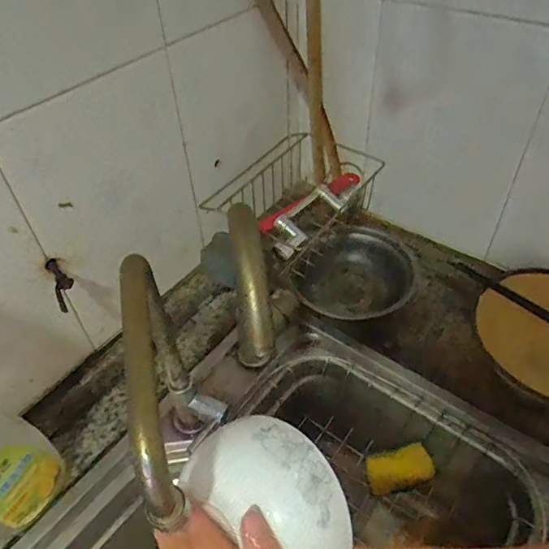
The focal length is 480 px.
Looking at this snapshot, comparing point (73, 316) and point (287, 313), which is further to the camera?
point (287, 313)

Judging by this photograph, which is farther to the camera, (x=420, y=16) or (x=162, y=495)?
(x=420, y=16)

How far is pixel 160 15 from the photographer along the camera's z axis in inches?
18.63

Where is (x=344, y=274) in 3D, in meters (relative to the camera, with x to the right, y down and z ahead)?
(0.109, -0.001, 0.743)

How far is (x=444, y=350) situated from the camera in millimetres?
636

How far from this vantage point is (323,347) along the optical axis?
648 mm

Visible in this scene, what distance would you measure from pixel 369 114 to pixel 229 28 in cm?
28.2

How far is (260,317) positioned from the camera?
1.137 feet

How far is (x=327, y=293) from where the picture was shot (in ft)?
2.43

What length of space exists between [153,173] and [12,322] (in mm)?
223

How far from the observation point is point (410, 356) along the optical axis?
2.057ft

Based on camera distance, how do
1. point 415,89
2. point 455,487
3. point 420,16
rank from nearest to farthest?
1. point 420,16
2. point 455,487
3. point 415,89

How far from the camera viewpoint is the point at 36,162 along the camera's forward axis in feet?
1.43

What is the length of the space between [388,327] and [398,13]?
38.9 centimetres

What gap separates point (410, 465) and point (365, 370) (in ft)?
0.42

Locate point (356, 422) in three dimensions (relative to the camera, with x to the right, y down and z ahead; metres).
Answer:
(0.118, 0.211, 0.682)

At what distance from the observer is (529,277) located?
56.7 centimetres

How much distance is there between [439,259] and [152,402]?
548 millimetres

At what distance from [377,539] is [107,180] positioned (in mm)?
579

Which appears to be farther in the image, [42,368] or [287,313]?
[287,313]

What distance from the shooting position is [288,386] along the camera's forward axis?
2.097 feet

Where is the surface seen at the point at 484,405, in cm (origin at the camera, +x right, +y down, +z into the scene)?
(25.2, 15.7, 57.4)

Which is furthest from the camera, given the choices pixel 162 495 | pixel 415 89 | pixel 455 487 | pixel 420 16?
pixel 415 89
